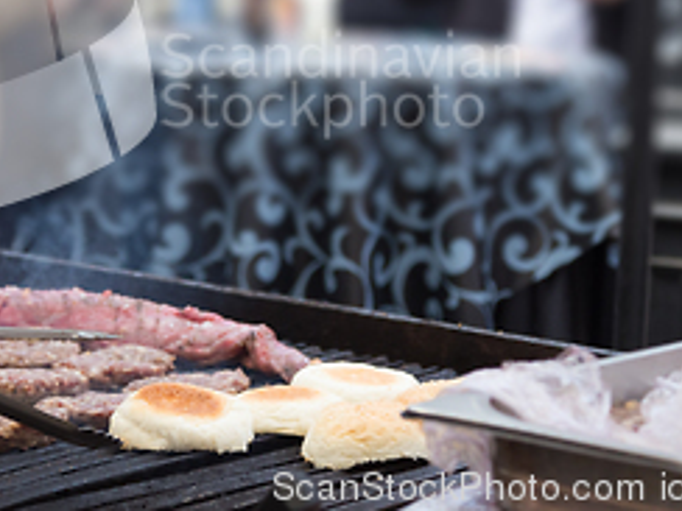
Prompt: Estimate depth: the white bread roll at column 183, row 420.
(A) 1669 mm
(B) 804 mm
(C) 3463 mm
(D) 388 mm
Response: A

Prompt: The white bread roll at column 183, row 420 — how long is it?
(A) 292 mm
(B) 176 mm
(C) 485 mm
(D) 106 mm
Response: D

